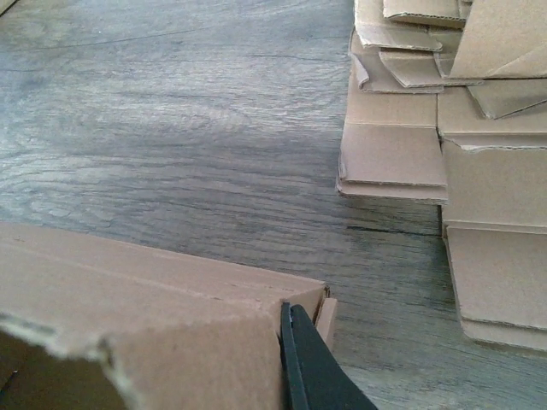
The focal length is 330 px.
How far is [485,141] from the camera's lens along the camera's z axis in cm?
18.9

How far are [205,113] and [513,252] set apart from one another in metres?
0.23

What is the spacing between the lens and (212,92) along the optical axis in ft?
0.91

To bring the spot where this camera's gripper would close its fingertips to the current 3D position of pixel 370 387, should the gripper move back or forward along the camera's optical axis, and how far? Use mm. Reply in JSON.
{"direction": "forward", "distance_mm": 73}

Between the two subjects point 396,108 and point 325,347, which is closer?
point 325,347

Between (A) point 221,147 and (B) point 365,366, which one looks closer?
(B) point 365,366

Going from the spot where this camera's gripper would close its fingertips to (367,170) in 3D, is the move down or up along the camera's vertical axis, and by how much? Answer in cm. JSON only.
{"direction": "up", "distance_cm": 5.3}

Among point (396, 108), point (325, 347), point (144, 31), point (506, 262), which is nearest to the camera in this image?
point (325, 347)

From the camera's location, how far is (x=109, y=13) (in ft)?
1.21

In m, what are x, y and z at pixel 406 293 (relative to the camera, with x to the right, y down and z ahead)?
(0.073, 0.048, 0.180)

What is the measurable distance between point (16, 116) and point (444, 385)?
431mm

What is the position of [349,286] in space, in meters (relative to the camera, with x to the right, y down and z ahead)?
(0.044, 0.046, 0.190)

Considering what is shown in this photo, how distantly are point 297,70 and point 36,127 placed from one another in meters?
0.26

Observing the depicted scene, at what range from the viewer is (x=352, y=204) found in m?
0.21

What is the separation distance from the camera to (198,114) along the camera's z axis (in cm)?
27.3

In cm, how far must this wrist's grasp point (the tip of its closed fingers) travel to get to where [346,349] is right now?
10.1

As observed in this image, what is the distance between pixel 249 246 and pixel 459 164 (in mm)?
135

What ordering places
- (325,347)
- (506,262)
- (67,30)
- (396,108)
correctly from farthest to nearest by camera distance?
(67,30) > (396,108) > (506,262) > (325,347)

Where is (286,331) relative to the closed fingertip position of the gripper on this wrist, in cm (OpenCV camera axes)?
(0.2, -0.5, -1.8)

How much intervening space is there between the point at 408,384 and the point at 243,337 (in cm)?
13.9

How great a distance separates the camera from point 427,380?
163mm

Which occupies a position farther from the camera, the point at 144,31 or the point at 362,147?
the point at 144,31

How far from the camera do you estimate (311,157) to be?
0.751 feet

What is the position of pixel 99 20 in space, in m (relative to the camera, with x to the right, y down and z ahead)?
(-0.193, -0.208, 0.370)

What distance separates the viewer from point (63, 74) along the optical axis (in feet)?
1.14

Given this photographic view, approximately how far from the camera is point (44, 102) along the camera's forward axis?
33.8 centimetres

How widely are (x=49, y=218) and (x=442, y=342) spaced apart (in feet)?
0.97
